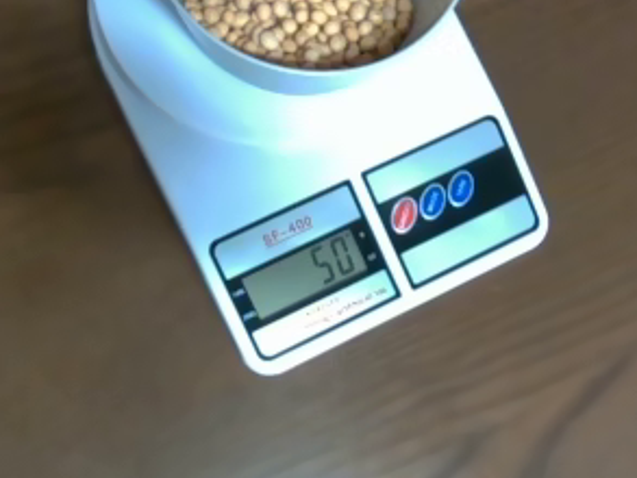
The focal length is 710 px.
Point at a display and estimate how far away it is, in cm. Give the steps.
Position in the image: (318, 266)
Opposite edges: (251, 298), (358, 250)
Span in pixels = sqrt((358 - 251)^2 + (298 - 250)^2) = 117 px
Real span ≈ 5.1 cm
Depth = focal length * real span / span in pixels = 710 * 5.1 / 117 = 30.9 cm
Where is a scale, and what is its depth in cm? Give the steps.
Position in the image: (353, 196)
Opposite edges: (157, 177), (462, 29)
Span in pixels = sqrt((462 - 157)^2 + (177 - 29)^2) = 339 px
Real span ≈ 15.0 cm
Depth = focal length * real span / span in pixels = 710 * 15.0 / 339 = 31.4 cm
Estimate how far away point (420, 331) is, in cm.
32.5
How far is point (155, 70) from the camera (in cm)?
27.2
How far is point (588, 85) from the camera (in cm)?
34.3
